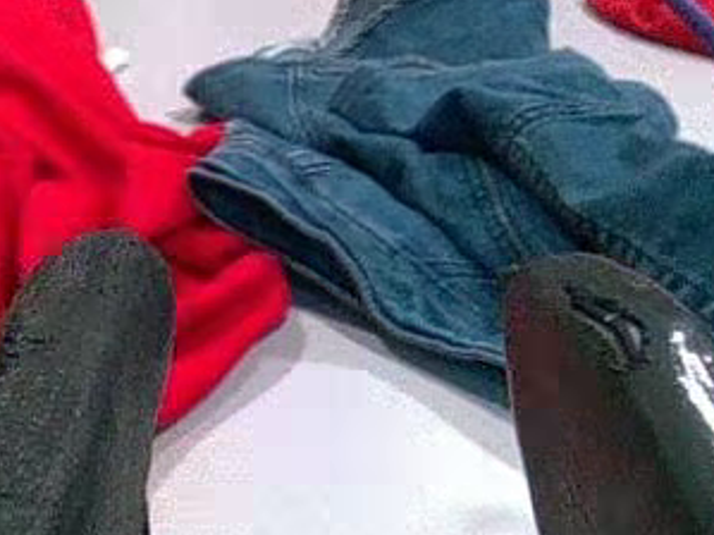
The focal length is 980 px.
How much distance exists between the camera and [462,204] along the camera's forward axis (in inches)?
15.41

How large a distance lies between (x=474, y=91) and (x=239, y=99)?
14.5cm

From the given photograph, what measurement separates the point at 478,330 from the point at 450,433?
0.142 feet

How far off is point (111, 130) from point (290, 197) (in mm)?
95

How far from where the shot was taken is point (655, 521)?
71 millimetres

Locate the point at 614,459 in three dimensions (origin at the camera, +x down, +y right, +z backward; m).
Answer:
(0.015, 0.019, -0.077)

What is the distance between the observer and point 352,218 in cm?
38.3

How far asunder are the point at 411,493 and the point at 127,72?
0.36 meters

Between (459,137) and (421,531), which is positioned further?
(459,137)

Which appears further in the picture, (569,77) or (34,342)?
(569,77)

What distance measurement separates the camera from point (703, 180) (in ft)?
1.04

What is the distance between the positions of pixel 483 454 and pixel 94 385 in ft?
0.86

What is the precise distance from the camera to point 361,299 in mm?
362

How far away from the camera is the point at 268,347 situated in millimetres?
358

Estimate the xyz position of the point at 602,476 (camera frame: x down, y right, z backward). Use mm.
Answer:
(16, 19, -79)

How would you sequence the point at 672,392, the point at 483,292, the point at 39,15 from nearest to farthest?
the point at 672,392 → the point at 483,292 → the point at 39,15

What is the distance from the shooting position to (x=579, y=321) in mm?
85

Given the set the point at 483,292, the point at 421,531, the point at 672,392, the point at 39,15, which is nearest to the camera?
the point at 672,392

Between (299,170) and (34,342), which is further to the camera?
(299,170)

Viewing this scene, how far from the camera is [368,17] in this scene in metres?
0.55

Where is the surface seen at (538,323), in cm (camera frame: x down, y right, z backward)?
(0.5, 1.7, -9.3)

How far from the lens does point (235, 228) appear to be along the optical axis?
15.23 inches

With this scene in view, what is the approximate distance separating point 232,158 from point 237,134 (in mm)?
28
